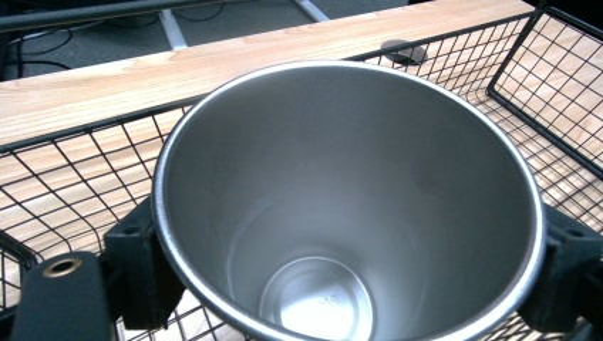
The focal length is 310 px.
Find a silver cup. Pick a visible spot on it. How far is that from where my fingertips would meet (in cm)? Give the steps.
Where the fingertips would meet: pixel (329, 188), depth ≈ 11.2 cm
Silver cup: pixel (346, 199), depth ≈ 12.2 cm
Forward = object depth - fingertip depth = 12.2 - 11.2 = 1.0 cm
Right of the fingertips ≈ 0.8 cm
Down from the fingertips ≈ 0.5 cm
Distance = √(forward² + right² + down²) = √(1.0² + 0.8² + 0.5²) = 1.4 cm
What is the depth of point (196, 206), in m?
0.078
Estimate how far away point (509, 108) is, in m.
0.271
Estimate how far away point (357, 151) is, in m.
0.106
